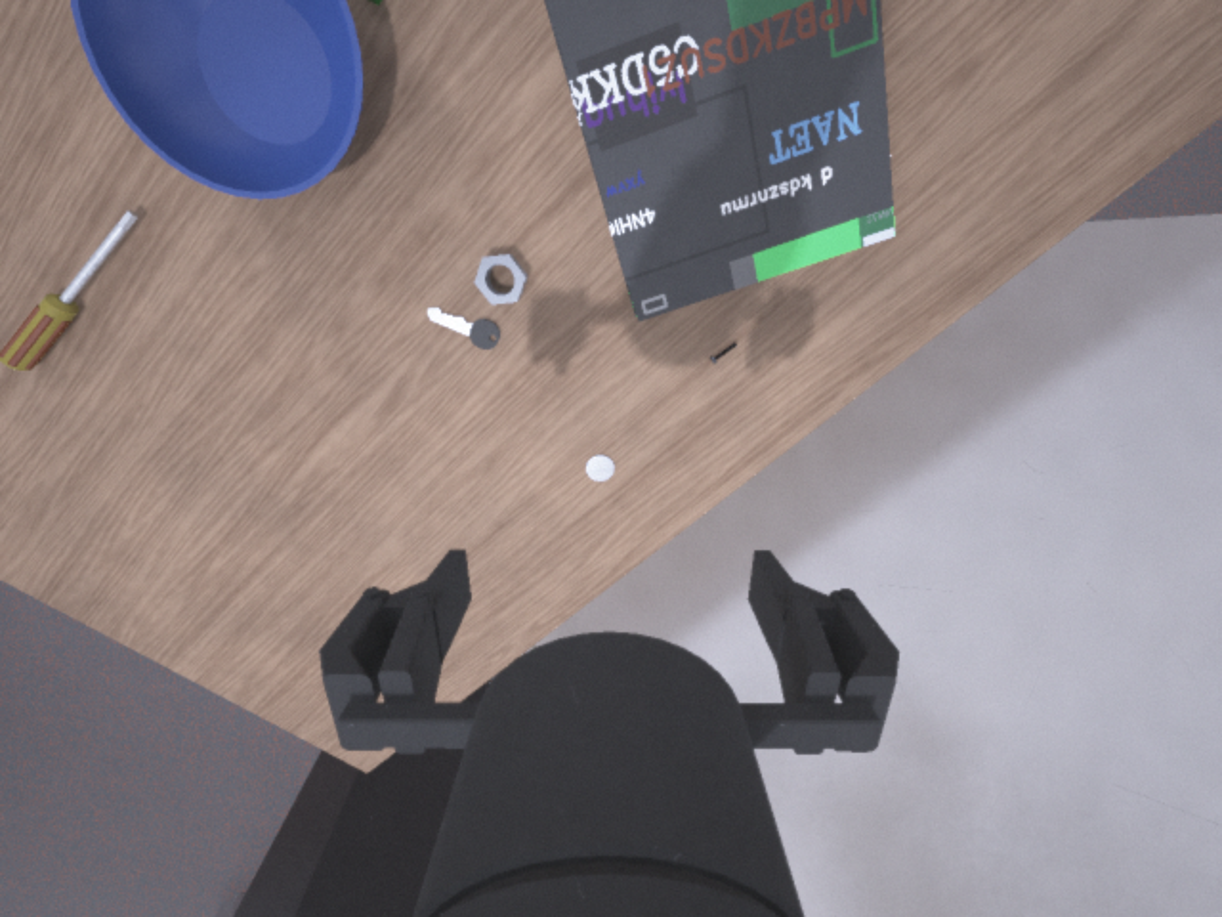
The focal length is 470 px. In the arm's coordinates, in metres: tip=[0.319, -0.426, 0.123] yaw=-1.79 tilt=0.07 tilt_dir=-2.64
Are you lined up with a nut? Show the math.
Nut: at (487, 285)
Where the gripper would land: (599, 428)
Offset right in the image ≈ -0.065 m
Offset up in the image ≈ 0.092 m
Image right, in the arm's axes = (cos(yaw), sin(yaw)) = (cos(-1.79), sin(-1.79)) = (-0.217, -0.976)
Image up, in the arm's axes = (-sin(yaw), cos(yaw)) = (0.976, -0.217)
Move = offset right × image right + offset up × image up = -0.065 × (-0.217, -0.976) + 0.092 × (0.976, -0.217) = (0.104, 0.043) m
Target = tip + move = (0.319, -0.426) + (0.104, 0.043) = (0.423, -0.383) m
Length of the move = √(0.104² + 0.043²) = 0.113 m
Lined up (within 0.02 m)? 0.113 ≥ 0.02, so no
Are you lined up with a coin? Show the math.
Coin: at (600, 467)
Where the gripper would land: (599, 428)
Offset right in the image ≈ 0.000 m
Offset up in the image ≈ -0.029 m
Image right, in the arm's axes = (cos(yaw), sin(yaw)) = (cos(-1.79), sin(-1.79)) = (-0.217, -0.976)
Image up, in the arm's axes = (-sin(yaw), cos(yaw)) = (0.976, -0.217)
Move = offset right × image right + offset up × image up = 0.000 × (-0.217, -0.976) + (-0.029) × (0.976, -0.217) = (-0.028, 0.006) m
Target = tip + move = (0.319, -0.426) + (-0.028, 0.006) = (0.291, -0.420) m
Length of the move = √((-0.028)² + 0.006²) = 0.029 m
Lined up (within 0.02 m)? 0.029 ≥ 0.02, so no
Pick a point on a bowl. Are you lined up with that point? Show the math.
Bowl: at (231, 85)
Where the gripper would land: (599, 428)
Offset right in the image ≈ -0.183 m
Offset up in the image ≈ 0.187 m
Image right, in the arm's axes = (cos(yaw), sin(yaw)) = (cos(-1.79), sin(-1.79)) = (-0.217, -0.976)
Image up, in the arm's axes = (-sin(yaw), cos(yaw)) = (0.976, -0.217)
Move = offset right × image right + offset up × image up = -0.183 × (-0.217, -0.976) + 0.187 × (0.976, -0.217) = (0.222, 0.138) m
Target = tip + move = (0.319, -0.426) + (0.222, 0.138) = (0.541, -0.288) m
Length of the move = √(0.222² + 0.138²) = 0.261 m
Lined up (within 0.02 m)? 0.261 ≥ 0.02, so no
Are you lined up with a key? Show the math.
Key: at (474, 329)
Where the gripper would land: (599, 428)
Offset right in the image ≈ -0.076 m
Offset up in the image ≈ 0.067 m
Image right, in the arm's axes = (cos(yaw), sin(yaw)) = (cos(-1.79), sin(-1.79)) = (-0.217, -0.976)
Image up, in the arm's axes = (-sin(yaw), cos(yaw)) = (0.976, -0.217)
Move = offset right × image right + offset up × image up = -0.076 × (-0.217, -0.976) + 0.067 × (0.976, -0.217) = (0.082, 0.060) m
Target = tip + move = (0.319, -0.426) + (0.082, 0.060) = (0.401, -0.366) m
Length of the move = √(0.082² + 0.060²) = 0.102 m
Lined up (within 0.02 m)? 0.102 ≥ 0.02, so no
